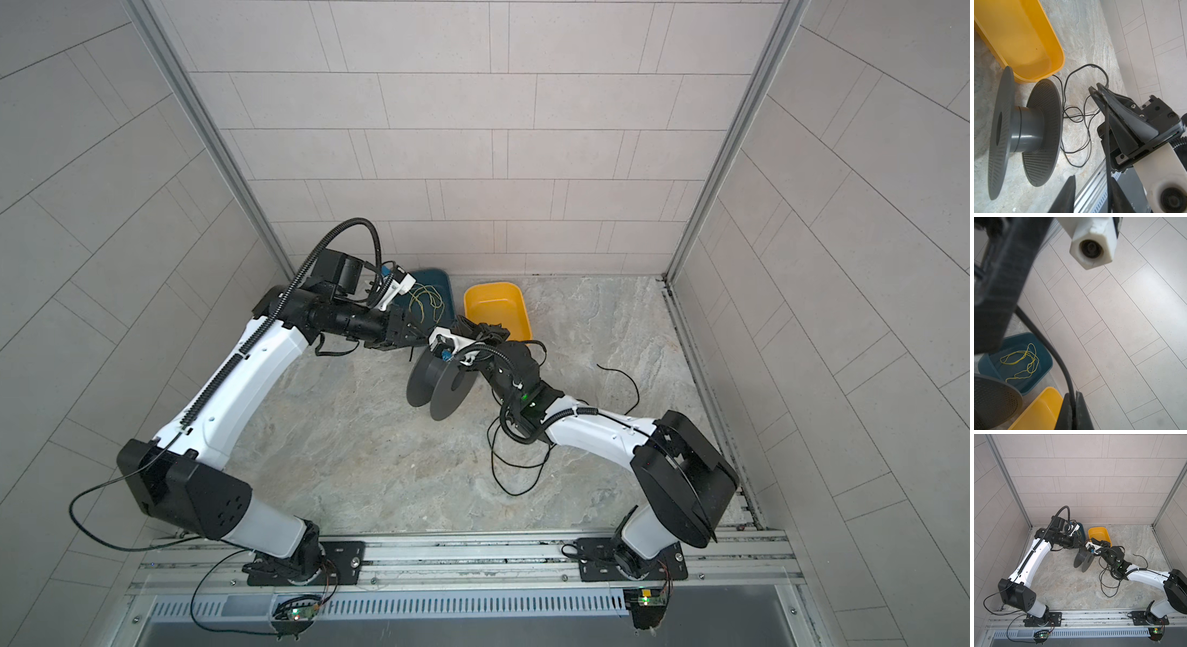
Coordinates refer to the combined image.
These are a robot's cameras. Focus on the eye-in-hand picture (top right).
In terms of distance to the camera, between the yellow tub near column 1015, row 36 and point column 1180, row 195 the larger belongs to the yellow tub near column 1015, row 36.
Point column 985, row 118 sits 11.4 inches from the camera.
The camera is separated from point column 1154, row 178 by 4.5 inches.
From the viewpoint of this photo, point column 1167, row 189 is 3.6 inches away.
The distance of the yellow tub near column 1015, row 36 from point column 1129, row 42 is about 22.8 inches.
